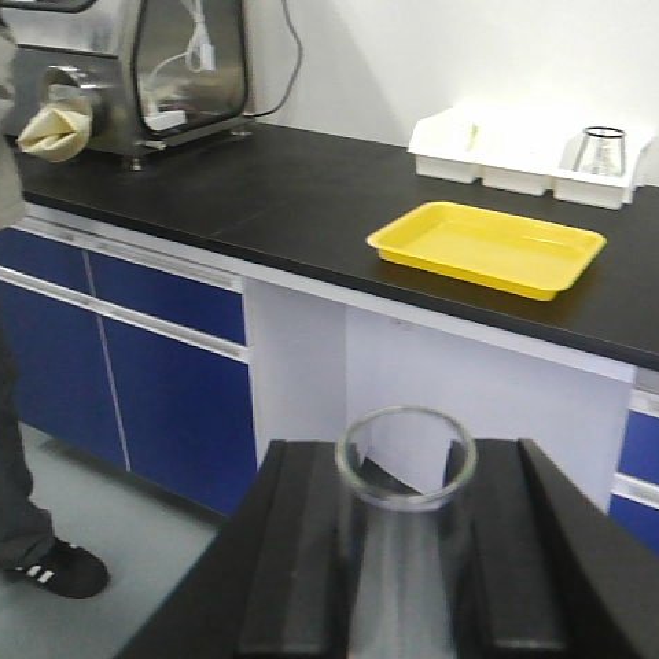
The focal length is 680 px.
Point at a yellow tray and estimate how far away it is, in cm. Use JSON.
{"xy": [527, 257], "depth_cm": 112.5}
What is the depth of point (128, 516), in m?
1.639
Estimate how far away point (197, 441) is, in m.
1.454
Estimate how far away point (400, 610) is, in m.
0.090
